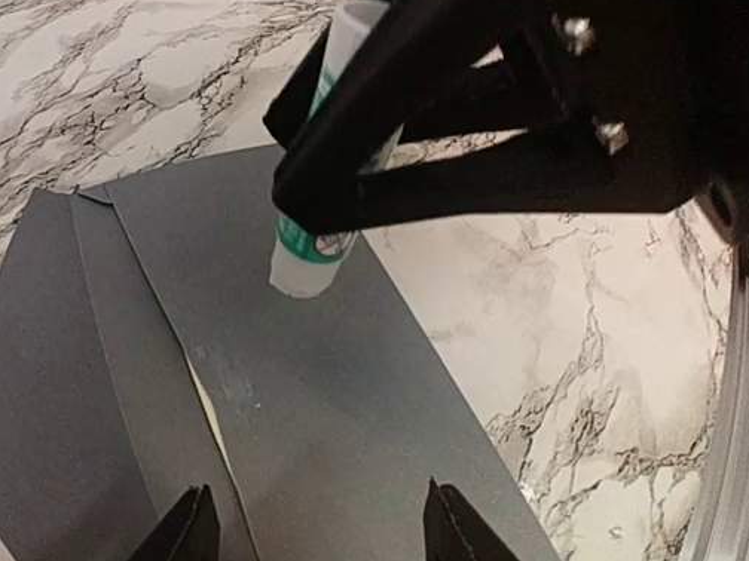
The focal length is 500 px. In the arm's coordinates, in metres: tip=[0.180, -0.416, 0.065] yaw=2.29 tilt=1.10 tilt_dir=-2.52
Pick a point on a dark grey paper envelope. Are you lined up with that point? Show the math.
Dark grey paper envelope: pixel (80, 434)
Going straight down, the gripper lands at: (290, 535)
Error right in the picture ≈ -0.068 m
Error up in the picture ≈ 0.025 m
Picture right, in the arm's axes = (cos(yaw), sin(yaw)) = (cos(2.29), sin(2.29)) = (-0.659, 0.752)
Picture up, in the arm's axes = (-sin(yaw), cos(yaw)) = (-0.752, -0.659)
Move = error right × picture right + error up × picture up = -0.068 × (-0.659, 0.752) + 0.025 × (-0.752, -0.659) = (0.026, -0.068) m
Target = tip + move = (0.180, -0.416) + (0.026, -0.068) = (0.206, -0.484) m
Distance to move = √(0.026² + (-0.068)²) = 0.073 m
Lined up (within 0.02 m)? 0.073 ≥ 0.02, so no
